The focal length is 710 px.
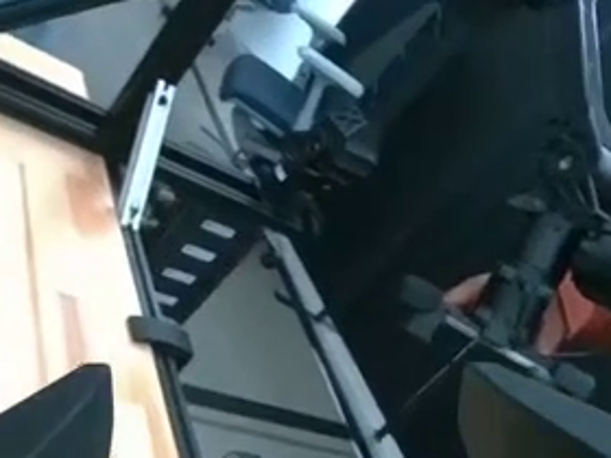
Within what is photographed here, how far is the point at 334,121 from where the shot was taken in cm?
84.1

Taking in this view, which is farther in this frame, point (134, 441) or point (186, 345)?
point (186, 345)

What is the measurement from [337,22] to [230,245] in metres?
2.38

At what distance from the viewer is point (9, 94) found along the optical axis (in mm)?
680

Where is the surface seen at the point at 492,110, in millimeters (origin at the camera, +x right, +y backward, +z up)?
(620, -2505, 397)

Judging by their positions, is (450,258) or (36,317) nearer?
(36,317)

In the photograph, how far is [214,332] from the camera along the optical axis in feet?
7.47

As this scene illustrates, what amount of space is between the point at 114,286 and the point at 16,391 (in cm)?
16.7

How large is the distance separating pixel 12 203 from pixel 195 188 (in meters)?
0.27

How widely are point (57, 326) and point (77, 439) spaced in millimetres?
451

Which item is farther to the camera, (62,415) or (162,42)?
(162,42)

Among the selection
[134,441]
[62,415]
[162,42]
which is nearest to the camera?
[62,415]

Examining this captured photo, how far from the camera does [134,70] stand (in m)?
0.71

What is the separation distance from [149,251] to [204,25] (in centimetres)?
28.0

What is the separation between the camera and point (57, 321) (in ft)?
1.67

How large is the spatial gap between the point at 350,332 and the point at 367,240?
0.35 m

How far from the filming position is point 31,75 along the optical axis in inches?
28.12

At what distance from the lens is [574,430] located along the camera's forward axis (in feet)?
0.27

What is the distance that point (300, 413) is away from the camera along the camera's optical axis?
7.406 ft

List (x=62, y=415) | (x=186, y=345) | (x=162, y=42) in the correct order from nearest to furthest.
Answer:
(x=62, y=415) → (x=186, y=345) → (x=162, y=42)

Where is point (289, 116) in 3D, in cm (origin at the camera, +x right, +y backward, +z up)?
(-6.5, -247.3, 38.3)

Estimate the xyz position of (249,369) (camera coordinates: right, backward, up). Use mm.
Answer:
(-183, -2244, -452)

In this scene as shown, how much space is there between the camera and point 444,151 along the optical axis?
2.59m
